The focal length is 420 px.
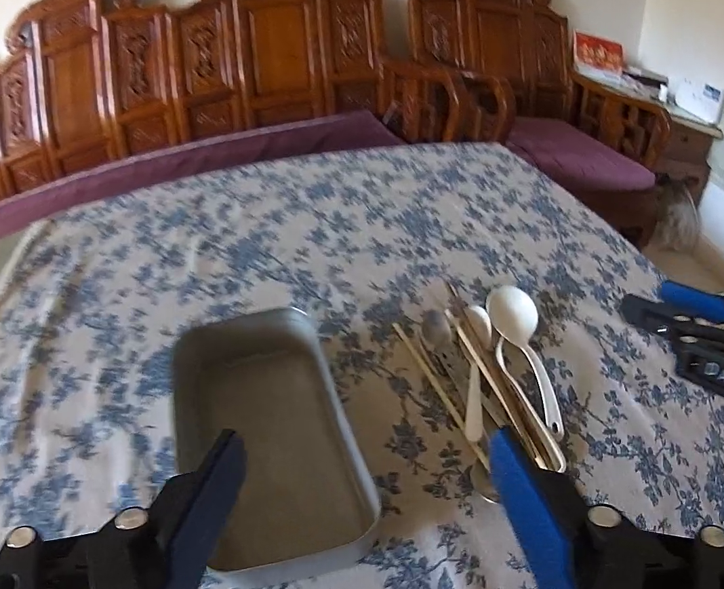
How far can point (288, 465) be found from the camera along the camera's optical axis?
296 millimetres

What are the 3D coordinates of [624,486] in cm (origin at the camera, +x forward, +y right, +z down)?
(26.8, 21.8, 15.5)

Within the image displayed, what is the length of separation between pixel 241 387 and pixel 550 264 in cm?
40.0

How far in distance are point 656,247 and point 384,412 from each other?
173.3 cm

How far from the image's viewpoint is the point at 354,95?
1.30m

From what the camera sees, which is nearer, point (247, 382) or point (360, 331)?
point (247, 382)

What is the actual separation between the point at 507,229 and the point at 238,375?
41.1cm

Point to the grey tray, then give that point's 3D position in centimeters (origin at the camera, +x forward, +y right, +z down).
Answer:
(268, 429), at (32.0, -7.6, 10.8)

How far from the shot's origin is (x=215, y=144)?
114.2cm

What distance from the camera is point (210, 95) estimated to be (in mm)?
1178

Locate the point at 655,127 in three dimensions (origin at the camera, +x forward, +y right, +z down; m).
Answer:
(1.071, 0.982, -0.587)

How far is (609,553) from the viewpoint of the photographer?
0.191 feet

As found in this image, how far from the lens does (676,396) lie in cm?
33.4

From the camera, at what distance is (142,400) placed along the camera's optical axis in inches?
13.33

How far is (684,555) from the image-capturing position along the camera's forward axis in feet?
0.19

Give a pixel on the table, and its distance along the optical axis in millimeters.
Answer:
(302,218), 576 millimeters

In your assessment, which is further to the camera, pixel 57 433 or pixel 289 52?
pixel 289 52

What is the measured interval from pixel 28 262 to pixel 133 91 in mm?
860

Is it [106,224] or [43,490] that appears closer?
[43,490]
